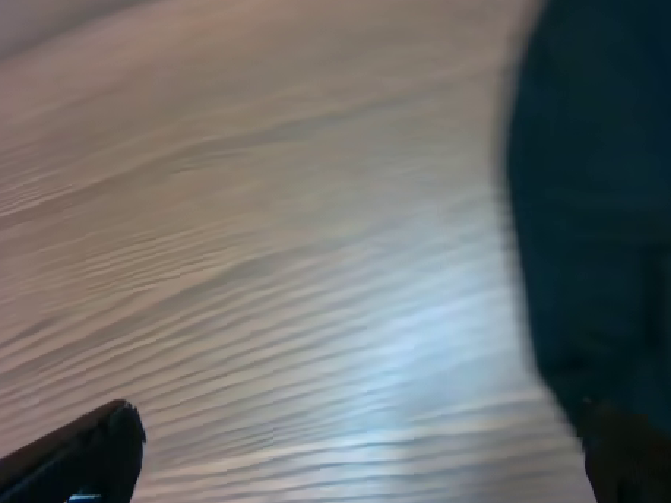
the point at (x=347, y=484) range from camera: 11 inches
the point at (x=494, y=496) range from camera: 10 inches
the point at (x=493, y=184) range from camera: 11 inches
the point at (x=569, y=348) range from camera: 10 inches
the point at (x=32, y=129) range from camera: 16 inches
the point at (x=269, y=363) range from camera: 12 inches
